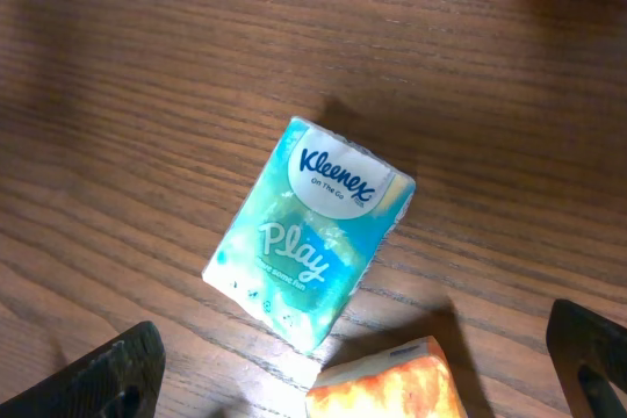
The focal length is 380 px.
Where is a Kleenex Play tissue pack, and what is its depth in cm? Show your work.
Pixel: (314, 245)
Opposite edges: (255, 318), (360, 146)
Apparent size = √((360 - 255)² + (318 - 146)²) = 202 px
Physical size ≈ 7.3 cm
Distance from the camera = focal length × physical size / apparent size = 380 × 7.3 / 202 = 13.7 cm
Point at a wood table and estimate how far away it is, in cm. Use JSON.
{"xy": [579, 116], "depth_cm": 14.5}
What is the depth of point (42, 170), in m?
0.190
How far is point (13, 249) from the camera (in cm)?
19.3
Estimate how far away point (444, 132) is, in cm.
15.4
